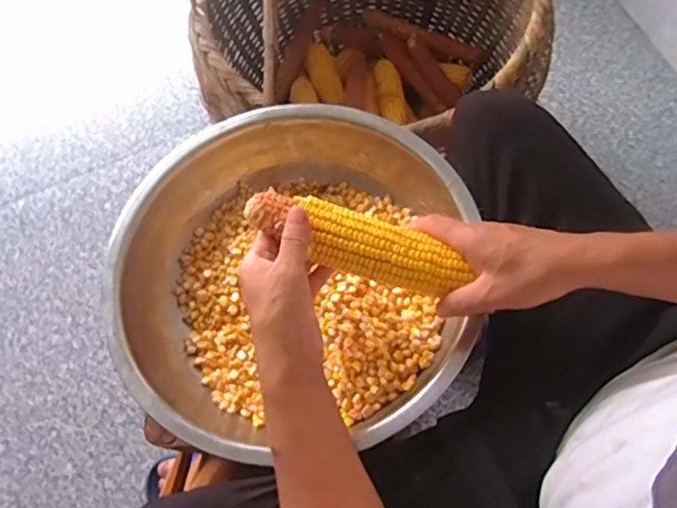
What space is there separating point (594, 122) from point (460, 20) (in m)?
0.33

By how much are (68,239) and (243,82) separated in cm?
54.3

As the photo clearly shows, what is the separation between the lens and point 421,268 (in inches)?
18.99

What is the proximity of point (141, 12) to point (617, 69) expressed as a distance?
0.99 m

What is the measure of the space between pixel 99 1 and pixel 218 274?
0.94 meters

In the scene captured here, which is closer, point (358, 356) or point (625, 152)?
point (358, 356)

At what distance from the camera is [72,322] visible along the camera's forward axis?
1.00 metres

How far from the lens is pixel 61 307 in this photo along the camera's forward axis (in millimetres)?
1015

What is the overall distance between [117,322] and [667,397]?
464mm

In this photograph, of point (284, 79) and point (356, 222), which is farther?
point (284, 79)

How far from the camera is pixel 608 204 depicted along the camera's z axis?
585mm

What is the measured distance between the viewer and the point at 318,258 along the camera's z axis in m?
0.50

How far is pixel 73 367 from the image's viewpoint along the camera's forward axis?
0.98 metres

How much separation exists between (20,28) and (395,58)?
84.4 centimetres

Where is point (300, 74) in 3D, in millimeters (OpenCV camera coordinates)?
(-69, -324, 1045)

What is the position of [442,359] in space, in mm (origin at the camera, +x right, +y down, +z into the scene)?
(101, 102, 563)

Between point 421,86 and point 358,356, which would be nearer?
point 358,356

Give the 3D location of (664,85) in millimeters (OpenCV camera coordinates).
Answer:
(629, -324, 1117)

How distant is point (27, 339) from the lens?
99.6 cm

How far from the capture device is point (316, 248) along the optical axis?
0.49 meters

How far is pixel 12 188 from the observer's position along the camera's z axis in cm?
109.3

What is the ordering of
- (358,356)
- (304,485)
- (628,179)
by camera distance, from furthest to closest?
(628,179)
(358,356)
(304,485)

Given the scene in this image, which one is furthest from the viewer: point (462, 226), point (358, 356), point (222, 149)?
point (222, 149)
